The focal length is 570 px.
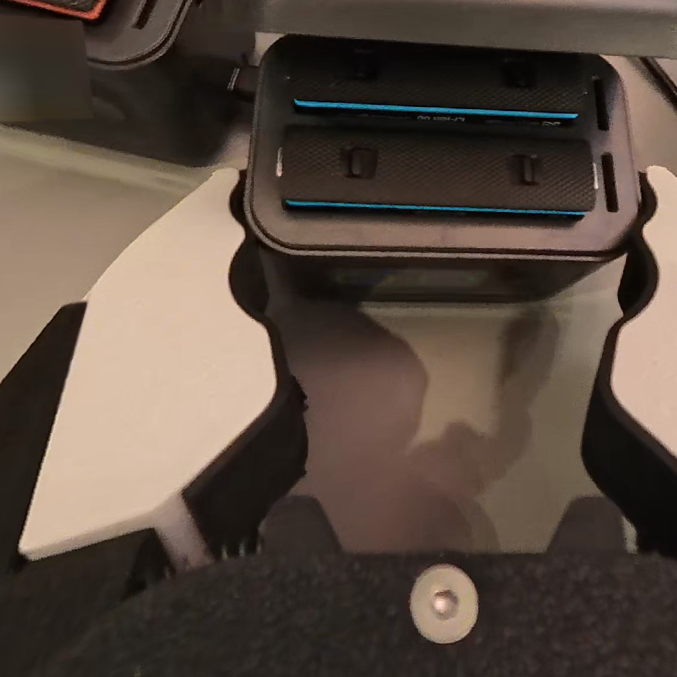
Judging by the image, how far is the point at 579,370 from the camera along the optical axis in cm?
14.6

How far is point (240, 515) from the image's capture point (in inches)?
3.13

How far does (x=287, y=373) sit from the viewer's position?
0.265ft

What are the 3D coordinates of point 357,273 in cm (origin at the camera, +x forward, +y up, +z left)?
(11.8, 1.5, -0.5)

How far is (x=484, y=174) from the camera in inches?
3.73

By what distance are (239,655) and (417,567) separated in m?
0.016

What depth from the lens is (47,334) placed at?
0.092m

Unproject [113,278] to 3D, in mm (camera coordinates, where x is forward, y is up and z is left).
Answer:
(99, 11, 34)

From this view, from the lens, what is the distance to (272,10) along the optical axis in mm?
75

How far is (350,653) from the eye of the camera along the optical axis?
0.054m

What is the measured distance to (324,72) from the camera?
0.100 m

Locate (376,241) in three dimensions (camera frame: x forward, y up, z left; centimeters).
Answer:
(10.0, 1.8, -0.7)

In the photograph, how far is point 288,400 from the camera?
7.8cm
